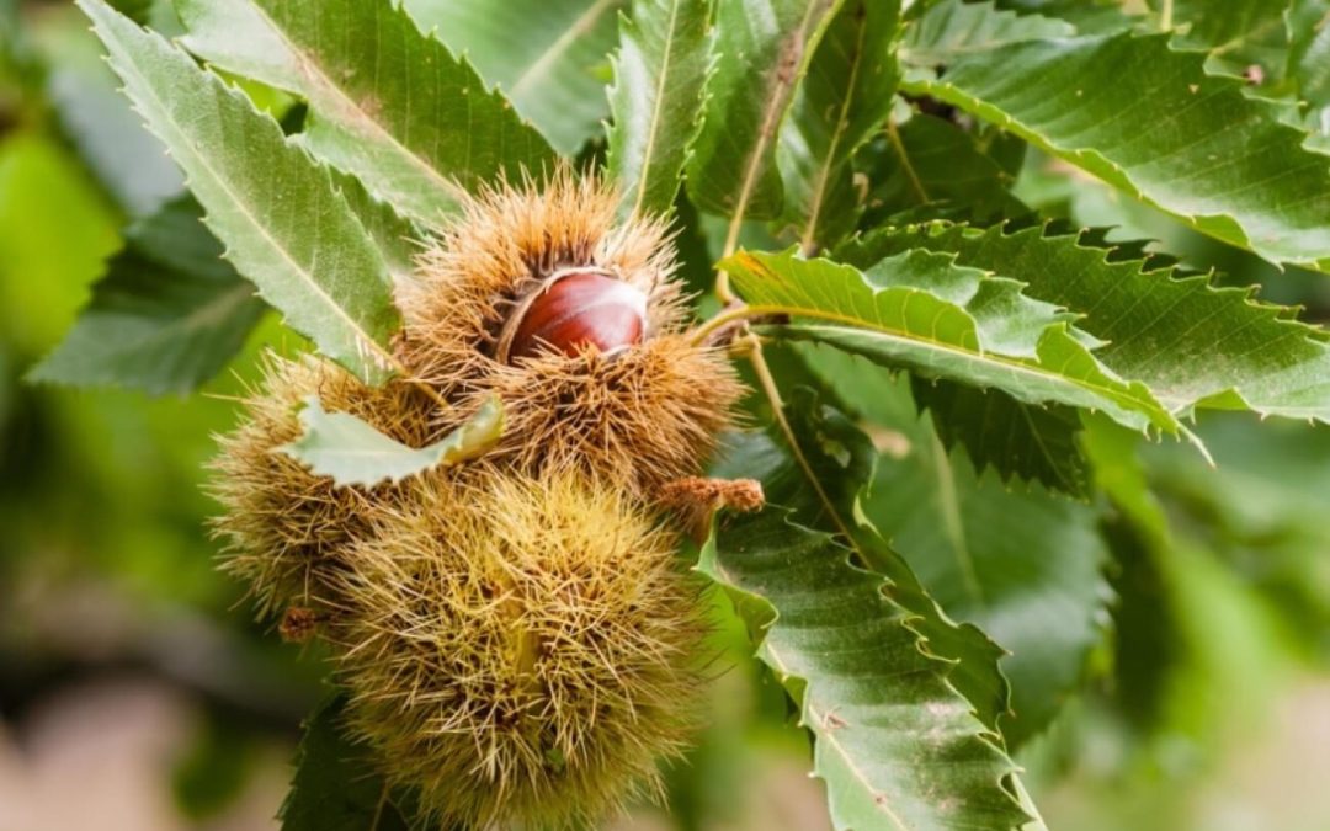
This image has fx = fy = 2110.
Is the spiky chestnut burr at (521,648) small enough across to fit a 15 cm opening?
Yes
